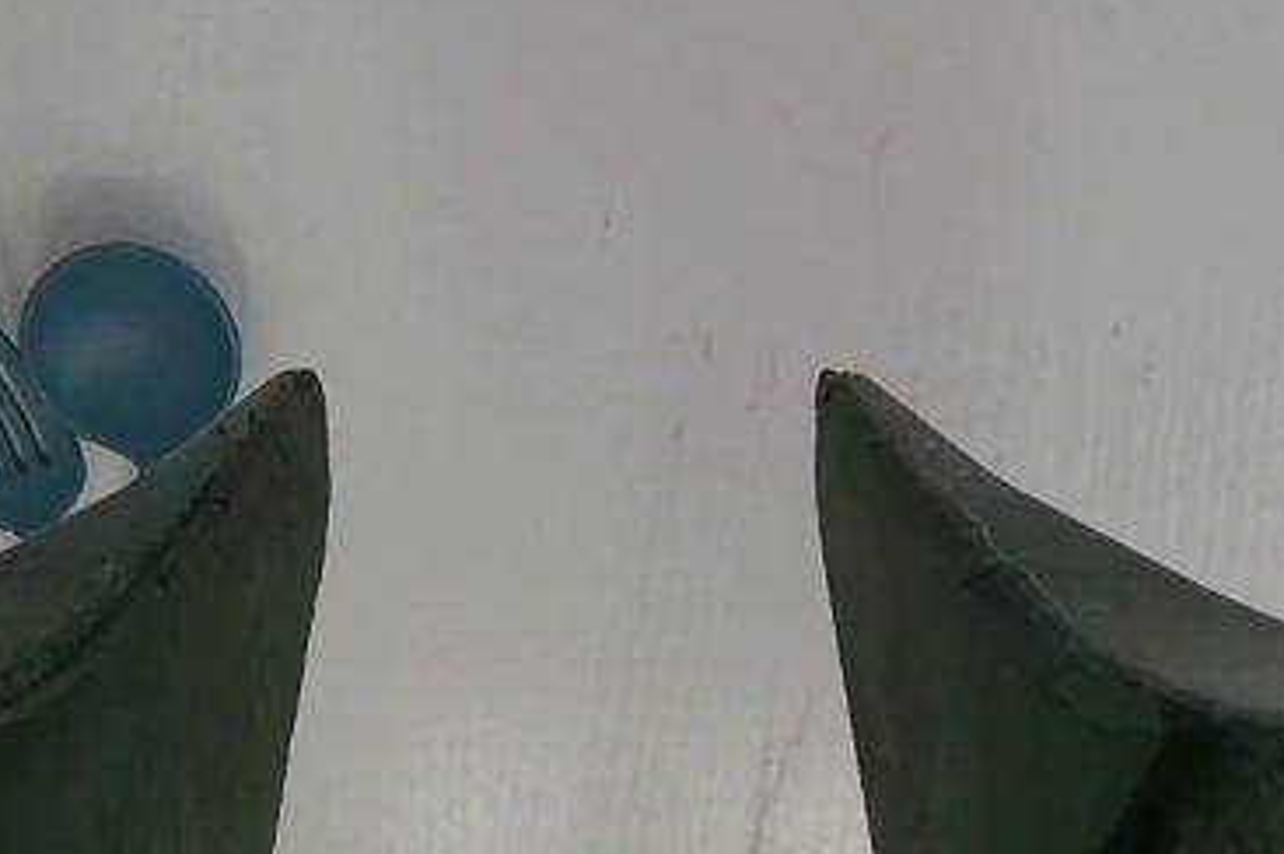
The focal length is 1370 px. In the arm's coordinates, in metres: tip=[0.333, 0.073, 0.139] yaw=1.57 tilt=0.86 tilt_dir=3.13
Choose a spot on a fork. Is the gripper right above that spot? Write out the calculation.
Fork: at (22, 463)
Spot straight below the gripper: (569, 320)
Gap right in the picture ≈ -0.109 m
Gap up in the picture ≈ -0.026 m
Picture right, in the arm's axes = (cos(yaw), sin(yaw)) = (cos(1.57), sin(1.57)) = (0.001, 1.000)
Picture up, in the arm's axes = (-sin(yaw), cos(yaw)) = (-1.000, 0.001)
Move = gap right · picture right + gap up · picture up = -0.109 · (0.001, 1.000) + (-0.026) · (-1.000, 0.001) = (0.026, -0.109) m
Goal = tip + move = (0.333, 0.073) + (0.026, -0.109) = (0.359, -0.036) m
Length of the move = √(0.026² + (-0.109)²) = 0.112 m
Lined up (within 0.02 m)? 0.112 ≥ 0.02, so no
